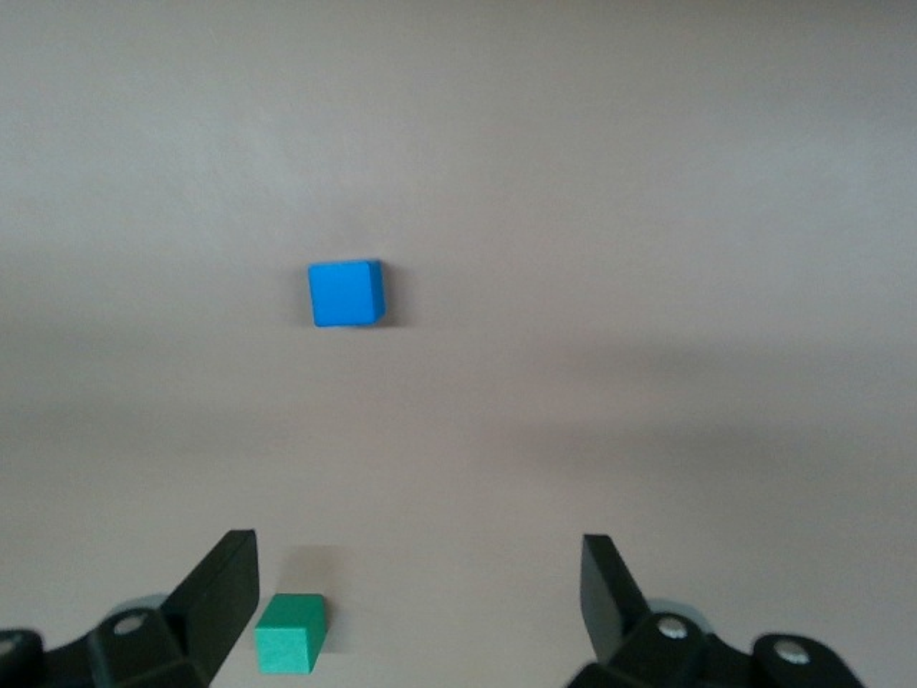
Which way does the green cube at (291, 629) travel if it's shoved outward, away from the photo's middle, left or right?
Answer: left
With y growing downward, would a filter keeping objects whose y is greater than the y of the blue block at (348, 293) keep the green cube at (291, 629)?
Answer: yes
